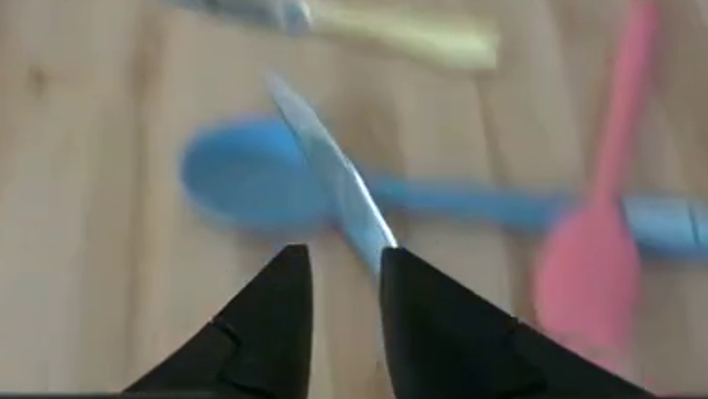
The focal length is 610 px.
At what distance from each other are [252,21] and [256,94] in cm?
5.0

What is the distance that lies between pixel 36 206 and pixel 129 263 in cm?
6.8

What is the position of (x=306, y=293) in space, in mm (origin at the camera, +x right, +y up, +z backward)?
(-7, -14, -90)

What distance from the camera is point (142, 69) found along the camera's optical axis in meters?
0.34

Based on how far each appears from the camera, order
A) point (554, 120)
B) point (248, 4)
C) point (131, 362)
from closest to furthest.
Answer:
1. point (131, 362)
2. point (554, 120)
3. point (248, 4)

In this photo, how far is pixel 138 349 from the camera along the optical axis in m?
0.29

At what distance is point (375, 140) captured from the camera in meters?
0.32

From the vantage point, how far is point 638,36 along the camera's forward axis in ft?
1.07

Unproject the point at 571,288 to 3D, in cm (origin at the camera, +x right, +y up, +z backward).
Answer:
(9.0, -3.7, -26.7)

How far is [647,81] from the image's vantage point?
32.7 centimetres

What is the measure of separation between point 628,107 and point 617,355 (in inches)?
4.78

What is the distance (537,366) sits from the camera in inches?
2.67

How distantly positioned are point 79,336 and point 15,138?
126mm

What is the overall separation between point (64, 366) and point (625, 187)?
0.29 metres

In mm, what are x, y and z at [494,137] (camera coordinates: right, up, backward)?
(72, 33, -321)

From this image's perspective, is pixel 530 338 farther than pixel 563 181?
No

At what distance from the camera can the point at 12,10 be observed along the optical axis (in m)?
0.36

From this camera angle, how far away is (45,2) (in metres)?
0.37

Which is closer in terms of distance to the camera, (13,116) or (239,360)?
(239,360)

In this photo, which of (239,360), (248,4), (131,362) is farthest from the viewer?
(248,4)

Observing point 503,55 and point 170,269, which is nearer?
point 170,269

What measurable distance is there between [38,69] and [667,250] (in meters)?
0.36

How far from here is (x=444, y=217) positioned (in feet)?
1.01
